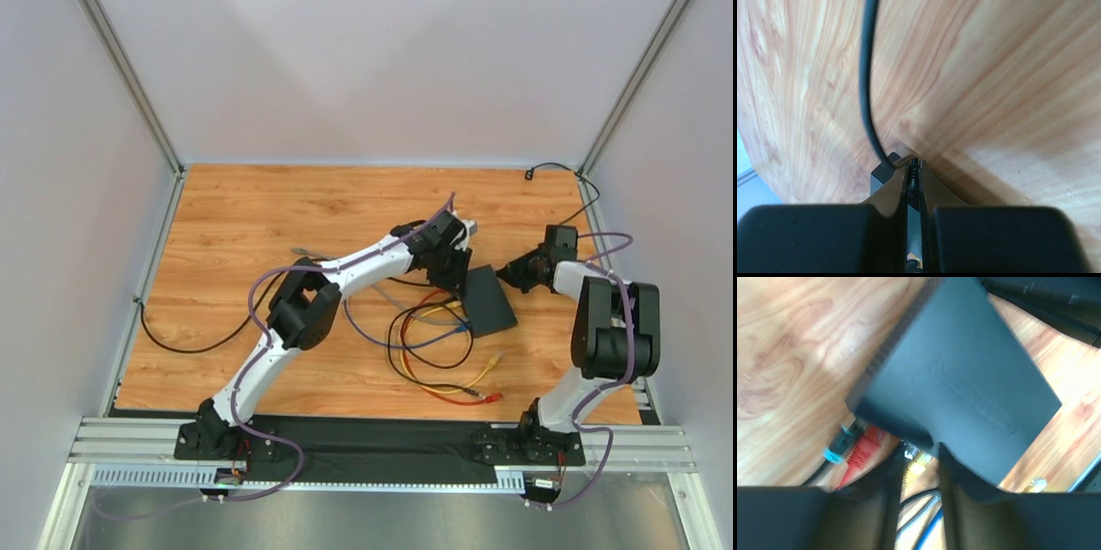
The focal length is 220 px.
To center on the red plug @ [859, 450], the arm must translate left.
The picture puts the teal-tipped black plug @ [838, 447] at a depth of 145 mm.
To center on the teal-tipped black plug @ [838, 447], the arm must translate left.
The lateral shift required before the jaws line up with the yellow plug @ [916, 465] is 4 mm to the left.
